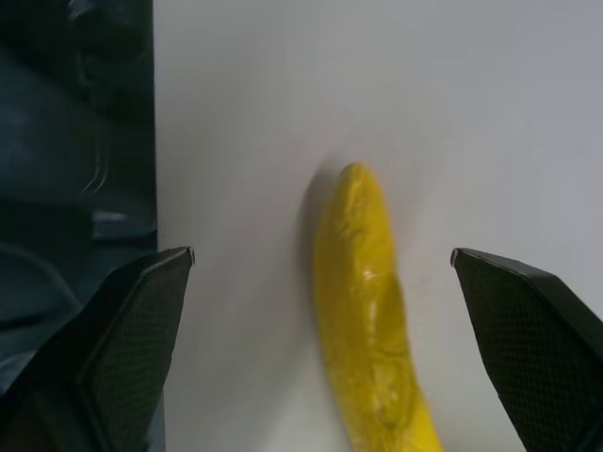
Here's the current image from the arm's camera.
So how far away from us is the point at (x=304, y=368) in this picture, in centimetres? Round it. Approximately 13 cm
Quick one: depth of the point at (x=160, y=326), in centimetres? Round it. Approximately 8 cm
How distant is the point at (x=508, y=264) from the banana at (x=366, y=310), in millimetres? Approximately 47 mm
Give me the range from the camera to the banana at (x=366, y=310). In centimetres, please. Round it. Approximately 12 cm
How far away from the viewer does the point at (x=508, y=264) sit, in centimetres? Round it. Approximately 8 cm
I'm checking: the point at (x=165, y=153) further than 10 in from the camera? No
